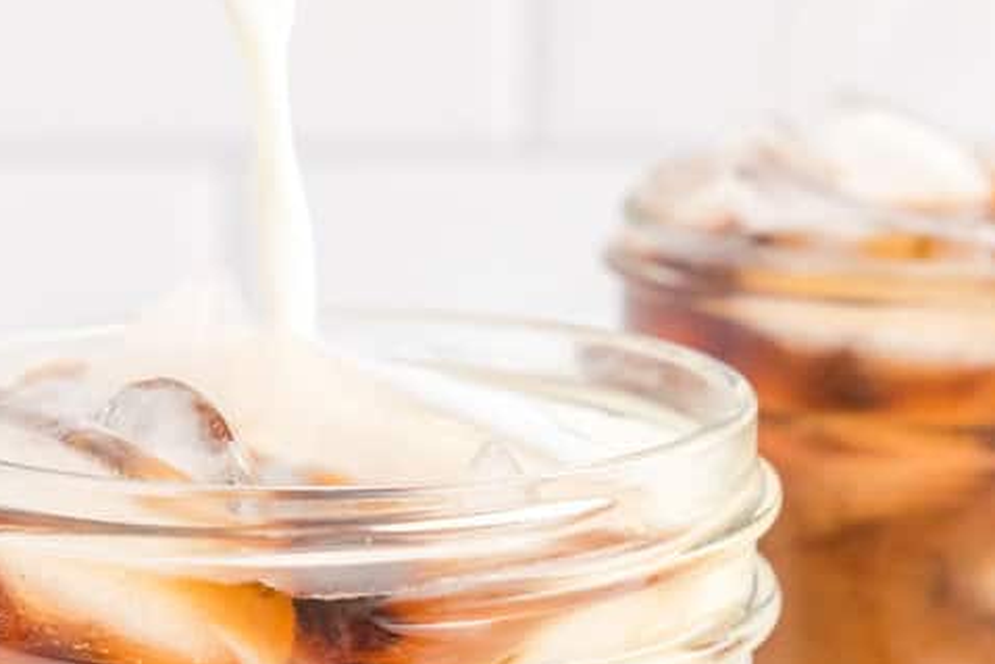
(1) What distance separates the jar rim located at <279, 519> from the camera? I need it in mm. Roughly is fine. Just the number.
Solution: 415
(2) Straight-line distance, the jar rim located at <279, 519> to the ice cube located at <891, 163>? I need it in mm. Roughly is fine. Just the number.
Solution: 136
